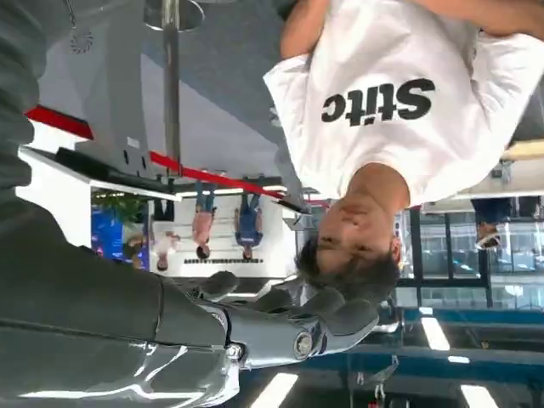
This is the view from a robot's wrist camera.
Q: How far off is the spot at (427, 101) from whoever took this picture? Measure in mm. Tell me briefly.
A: Estimated at 749 mm.
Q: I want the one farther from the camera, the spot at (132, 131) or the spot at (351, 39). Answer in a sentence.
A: I think the spot at (132, 131).
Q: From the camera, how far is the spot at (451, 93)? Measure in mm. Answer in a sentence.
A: That's 747 mm.
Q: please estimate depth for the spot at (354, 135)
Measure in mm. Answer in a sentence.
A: It's 810 mm away.
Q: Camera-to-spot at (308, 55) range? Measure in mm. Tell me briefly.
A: About 844 mm.
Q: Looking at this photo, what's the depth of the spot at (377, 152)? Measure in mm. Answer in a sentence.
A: That's 772 mm.
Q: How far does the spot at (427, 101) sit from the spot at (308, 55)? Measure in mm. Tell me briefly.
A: approx 286 mm
